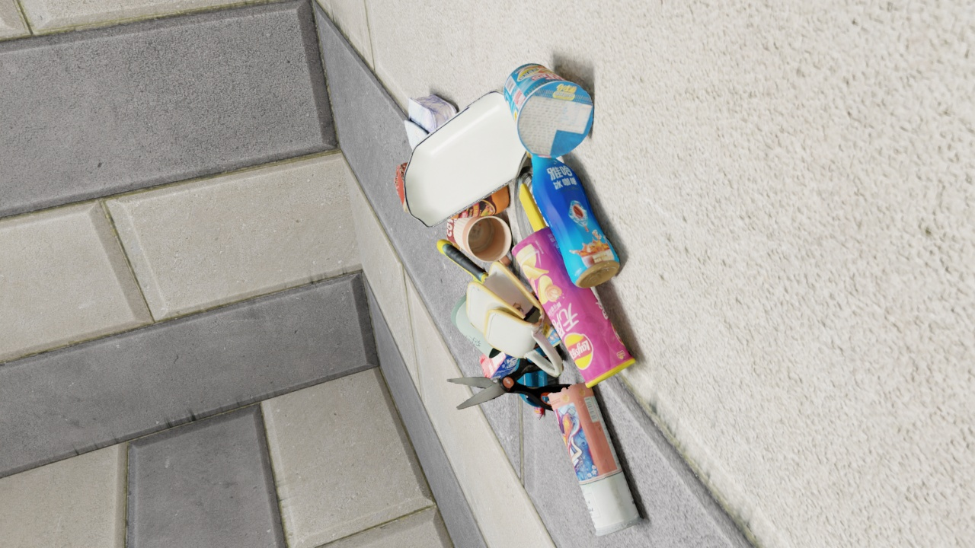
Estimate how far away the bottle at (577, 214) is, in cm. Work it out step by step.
Edge pixels: (535, 154), (594, 286)
Physical size across the view ≈ 18.9 cm
Size in pixels = √((594 - 535)² + (286 - 154)²) = 145 px
Focal length ≈ 700 px
Distance = focal length · physical size / size in pixels = 700 · 18.9 / 145 = 91.2 cm
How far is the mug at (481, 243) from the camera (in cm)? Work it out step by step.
Edge pixels: (451, 240), (512, 240)
Physical size across the view ≈ 11.1 cm
Size in pixels = 512 - 451 = 61 px
Distance = focal length · physical size / size in pixels = 700 · 11.1 / 61 = 127.4 cm
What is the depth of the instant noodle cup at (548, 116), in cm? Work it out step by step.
Edge pixels: (543, 65), (543, 157)
Physical size across the view ≈ 11.5 cm
Size in pixels = 157 - 65 = 92 px
Distance = focal length · physical size / size in pixels = 700 · 11.5 / 92 = 87.5 cm
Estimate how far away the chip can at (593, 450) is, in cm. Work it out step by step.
Edge pixels: (568, 386), (619, 530)
Physical size across the view ≈ 22.8 cm
Size in pixels = √((619 - 568)² + (530 - 386)²) = 153 px
Distance = focal length · physical size / size in pixels = 700 · 22.8 / 153 = 104.3 cm
